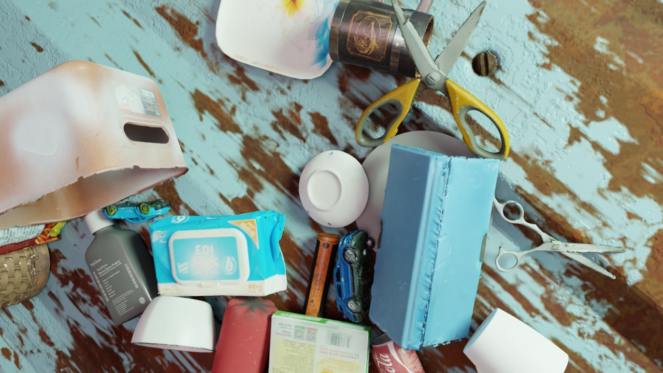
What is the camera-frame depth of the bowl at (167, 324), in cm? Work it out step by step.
Edges: (135, 328), (215, 337)
Real size across the view ≈ 11.5 cm
Size in pixels = √((215 − 135)² + (337 − 328)²) = 81 px
Focal length ≈ 480 px
Depth = focal length × real size ÷ size in pixels = 480 × 11.5 ÷ 81 = 68.1 cm
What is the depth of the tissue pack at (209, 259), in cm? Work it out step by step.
Edges: (153, 257), (282, 253)
Real size across the view ≈ 18.3 cm
Size in pixels = √((282 − 153)² + (257 − 253)²) = 129 px
Depth = focal length × real size ÷ size in pixels = 480 × 18.3 ÷ 129 = 68.1 cm
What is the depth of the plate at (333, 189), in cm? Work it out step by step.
Edges: (333, 150), (333, 228)
Real size across the view ≈ 10.3 cm
Size in pixels = 228 − 150 = 78 px
Depth = focal length × real size ÷ size in pixels = 480 × 10.3 ÷ 78 = 63.4 cm
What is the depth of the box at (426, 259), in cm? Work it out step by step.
Edges: (443, 154), (413, 349)
Real size across the view ≈ 24.1 cm
Size in pixels = √((443 − 413)² + (349 − 154)²) = 197 px
Depth = focal length × real size ÷ size in pixels = 480 × 24.1 ÷ 197 = 58.7 cm
